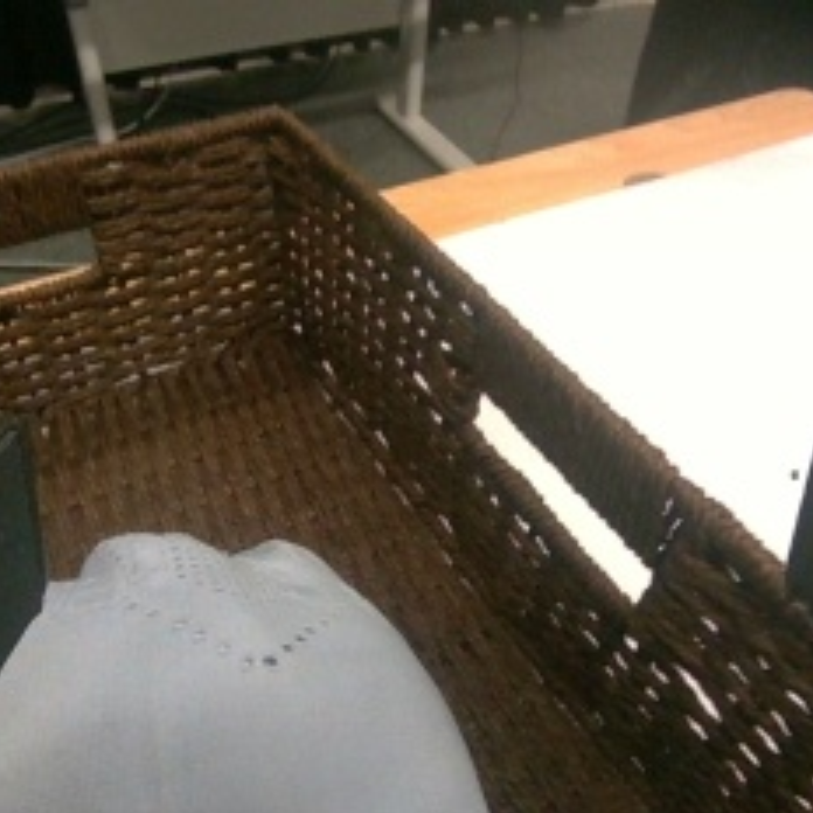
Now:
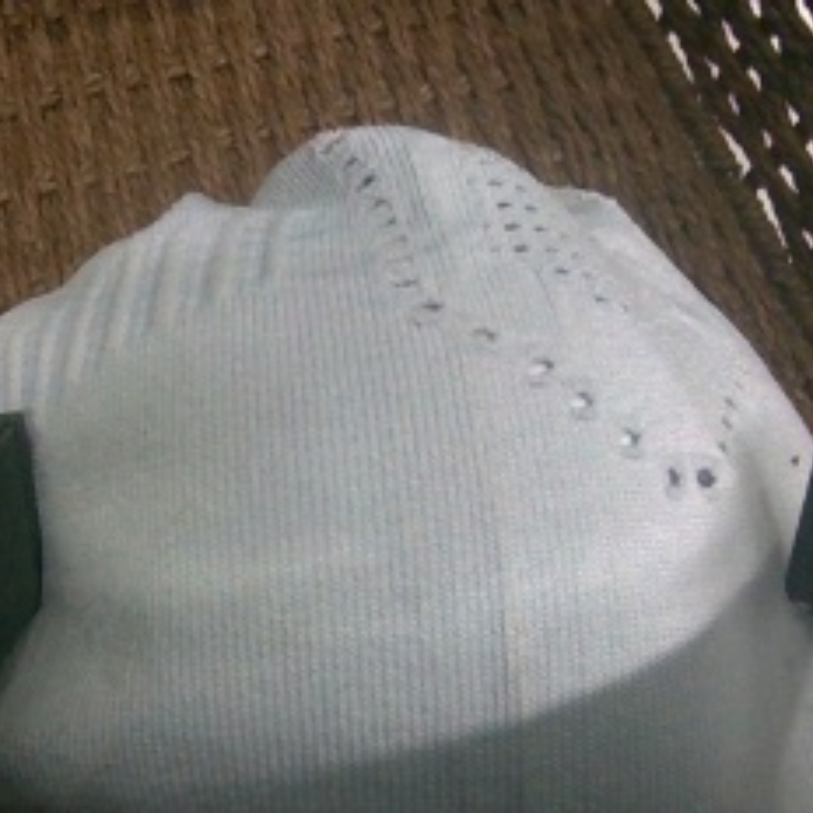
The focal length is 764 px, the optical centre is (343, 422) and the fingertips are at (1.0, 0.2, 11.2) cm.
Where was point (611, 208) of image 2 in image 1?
[284, 548]
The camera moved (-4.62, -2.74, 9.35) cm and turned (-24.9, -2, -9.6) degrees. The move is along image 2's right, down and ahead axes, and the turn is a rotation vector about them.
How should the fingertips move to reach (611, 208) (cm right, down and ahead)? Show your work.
Match in image 1: (284, 548)
Lens distortion: small
With the camera's turn undone = (284, 548) rotated by (24.9, 2, 9.6) degrees = (318, 201)
Disparity in x = 318 - 611 = -293 px
Pixels from centre = 318 - 343 = -25 px
Depth = (focal length · move right - pixels from centre · move ahead) / disparity = (764 · (-4.62) - (-25) · 9.35) / (-293) = (-3529.68 - (-233.75)) / (-293) = -3295.93 / (-293) = 11.2 cm
Right of the camera = (x - centre x) · depth / focal length = (611 - 343) · 11.2 / 764 = 3.9 cm
Down from the camera = (y - centre y) · depth / focal length = (208 - 422) · 11.2 / 764 = -3.1 cm
From the fingertips = (right, down, depth) - fingertips = (3.9, -3.1, 11.2) - (1.0, 0.2, 11.2) = (2.9, -3.3, 0.0) cm
Between the fingers? no
